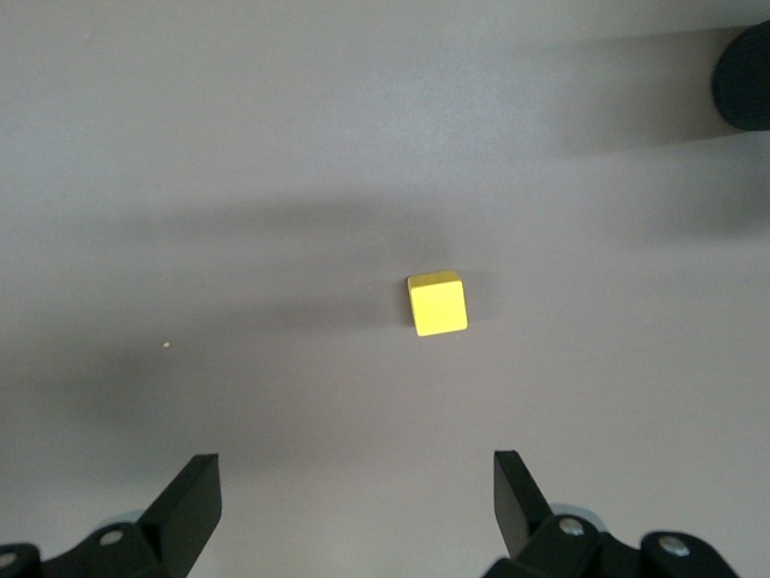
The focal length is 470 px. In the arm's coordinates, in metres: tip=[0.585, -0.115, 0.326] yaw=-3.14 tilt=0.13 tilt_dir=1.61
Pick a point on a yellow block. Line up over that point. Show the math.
Yellow block: at (437, 301)
Going straight down, the gripper lands at: (372, 271)
Gap right in the image ~ 0.062 m
Gap up in the image ~ -0.020 m
Image right, in the arm's axes = (cos(yaw), sin(yaw)) = (cos(-3.14), sin(-3.14)) = (-1.000, -0.002)
Image up, in the arm's axes = (-sin(yaw), cos(yaw)) = (0.002, -1.000)
Move = gap right * image right + gap up * image up = 0.062 * (-1.000, -0.002) + (-0.020) * (0.002, -1.000) = (-0.062, 0.020) m
Target = tip + move = (0.585, -0.115) + (-0.062, 0.020) = (0.523, -0.095) m
Distance to move = sqrt((-0.062)**2 + 0.020**2) = 0.065 m
Lined up before moving (within 0.02 m)? 0.065 >= 0.02, so no
